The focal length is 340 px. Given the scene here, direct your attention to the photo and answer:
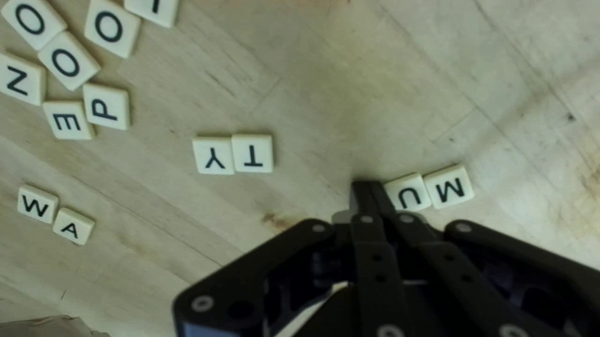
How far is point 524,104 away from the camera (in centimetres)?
14.1

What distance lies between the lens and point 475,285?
0.085m

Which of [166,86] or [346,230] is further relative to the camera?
[166,86]

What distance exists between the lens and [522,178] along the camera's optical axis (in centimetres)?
15.8

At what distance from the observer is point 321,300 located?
0.392 ft

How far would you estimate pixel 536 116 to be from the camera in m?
0.143

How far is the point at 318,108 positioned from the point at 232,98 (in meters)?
0.038

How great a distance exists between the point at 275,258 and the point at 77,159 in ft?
0.435

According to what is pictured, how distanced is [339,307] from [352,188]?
0.263 feet

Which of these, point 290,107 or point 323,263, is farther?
point 290,107

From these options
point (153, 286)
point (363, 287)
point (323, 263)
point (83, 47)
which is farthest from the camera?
point (153, 286)

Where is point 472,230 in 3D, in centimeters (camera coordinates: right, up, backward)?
(5.8, -2.1, -11.7)

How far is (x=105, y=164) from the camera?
175mm

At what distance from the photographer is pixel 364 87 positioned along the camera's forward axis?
0.144 metres

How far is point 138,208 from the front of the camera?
187 mm

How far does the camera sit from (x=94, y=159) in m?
0.174

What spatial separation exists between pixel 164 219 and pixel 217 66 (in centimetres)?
9.4

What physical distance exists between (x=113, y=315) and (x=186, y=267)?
8.0cm

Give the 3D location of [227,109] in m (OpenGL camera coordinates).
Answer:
(-0.034, 0.027, -0.154)

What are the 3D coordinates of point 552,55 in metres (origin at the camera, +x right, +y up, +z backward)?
(0.095, 0.044, -0.131)

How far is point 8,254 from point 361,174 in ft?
0.735

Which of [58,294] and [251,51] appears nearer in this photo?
[251,51]

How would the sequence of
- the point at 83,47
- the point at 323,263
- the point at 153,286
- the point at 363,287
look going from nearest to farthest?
the point at 363,287, the point at 323,263, the point at 83,47, the point at 153,286
